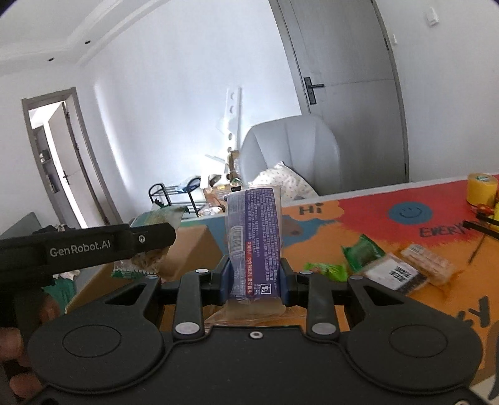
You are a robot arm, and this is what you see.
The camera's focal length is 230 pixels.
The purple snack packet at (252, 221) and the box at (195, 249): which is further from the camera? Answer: The box
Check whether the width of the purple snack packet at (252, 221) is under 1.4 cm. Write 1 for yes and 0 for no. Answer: 0
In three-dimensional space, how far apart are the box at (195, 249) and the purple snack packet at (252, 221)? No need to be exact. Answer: 7 in
